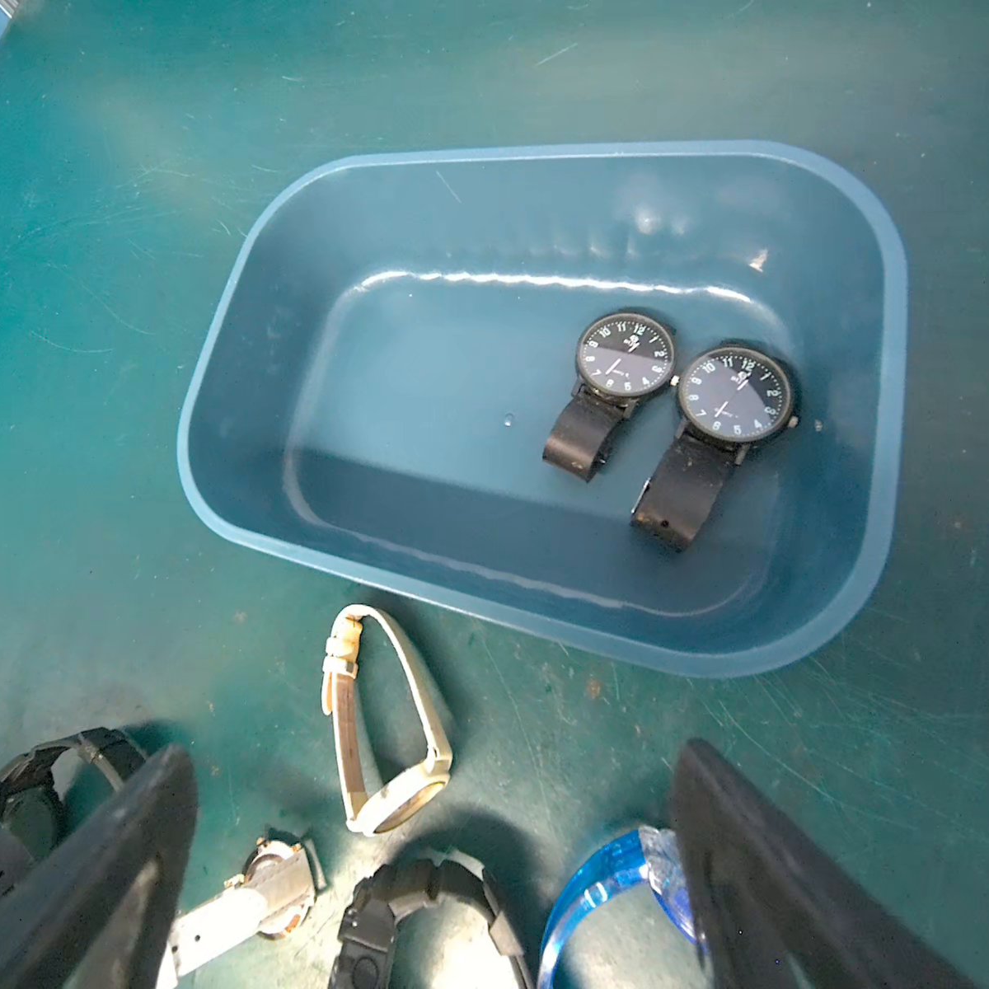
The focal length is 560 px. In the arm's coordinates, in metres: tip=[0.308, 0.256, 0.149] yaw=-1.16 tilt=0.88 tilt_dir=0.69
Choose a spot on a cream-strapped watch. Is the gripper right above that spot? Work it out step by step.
Cream-strapped watch: pixel (383, 808)
Spot straight below the gripper: (529, 746)
Gap right in the picture ~ -0.048 m
Gap up in the picture ~ -0.018 m
Picture right, in the arm's axes = (cos(yaw), sin(yaw)) = (cos(-1.16), sin(-1.16)) = (0.399, -0.917)
Picture up, in the arm's axes = (-sin(yaw), cos(yaw)) = (0.917, 0.399)
Move = gap right * picture right + gap up * picture up = -0.048 * (0.399, -0.917) + (-0.018) * (0.917, 0.399) = (-0.036, 0.037) m
New position = tip + move = (0.308, 0.256) + (-0.036, 0.037) = (0.272, 0.293) m
Distance to move = sqrt((-0.036)**2 + 0.037**2) = 0.052 m
Lined up (within 0.02 m)? 0.052 >= 0.02, so no
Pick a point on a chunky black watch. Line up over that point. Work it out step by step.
Chunky black watch: pixel (625, 355)
Spot straight below the gripper: (529, 746)
Gap right in the picture ~ 0.052 m
Gap up in the picture ~ 0.143 m
Picture right, in the arm's axes = (cos(yaw), sin(yaw)) = (cos(-1.16), sin(-1.16)) = (0.399, -0.917)
Picture up, in the arm's axes = (-sin(yaw), cos(yaw)) = (0.917, 0.399)
Move = gap right * picture right + gap up * picture up = 0.052 * (0.399, -0.917) + 0.143 * (0.917, 0.399) = (0.152, 0.009) m
New position = tip + move = (0.308, 0.256) + (0.152, 0.009) = (0.460, 0.265) m
Distance to move = sqrt(0.152**2 + 0.009**2) = 0.152 m
Already lined up (within 0.02 m)? 0.152 >= 0.02, so no
